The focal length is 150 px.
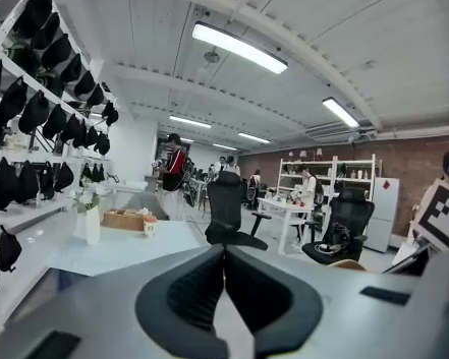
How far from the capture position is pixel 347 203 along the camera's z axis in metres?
1.572

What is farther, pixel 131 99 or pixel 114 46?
pixel 131 99

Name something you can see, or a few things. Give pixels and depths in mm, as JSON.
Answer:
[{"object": "vase", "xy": [92, 223], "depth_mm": 610}, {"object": "tray", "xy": [127, 221], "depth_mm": 904}]

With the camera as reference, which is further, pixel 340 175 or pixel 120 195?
pixel 340 175

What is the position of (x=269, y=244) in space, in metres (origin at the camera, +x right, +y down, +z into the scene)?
(0.835, 1.200, 2.669)

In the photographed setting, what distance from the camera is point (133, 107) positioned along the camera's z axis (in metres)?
4.315

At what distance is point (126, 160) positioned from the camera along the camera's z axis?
5.174 metres

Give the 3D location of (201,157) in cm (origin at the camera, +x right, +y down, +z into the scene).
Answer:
(-83.5, -79.5, 564.6)

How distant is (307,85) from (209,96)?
196.4cm

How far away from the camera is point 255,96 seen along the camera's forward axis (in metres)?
3.138

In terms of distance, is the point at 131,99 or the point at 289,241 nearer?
the point at 289,241

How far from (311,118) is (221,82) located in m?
2.502

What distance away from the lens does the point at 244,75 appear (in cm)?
244.0

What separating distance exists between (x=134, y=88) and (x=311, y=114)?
451.8 centimetres

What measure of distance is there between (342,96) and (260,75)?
1.657 metres

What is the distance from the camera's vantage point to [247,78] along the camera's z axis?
8.282ft

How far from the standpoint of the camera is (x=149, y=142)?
5.456m

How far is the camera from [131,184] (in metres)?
2.066
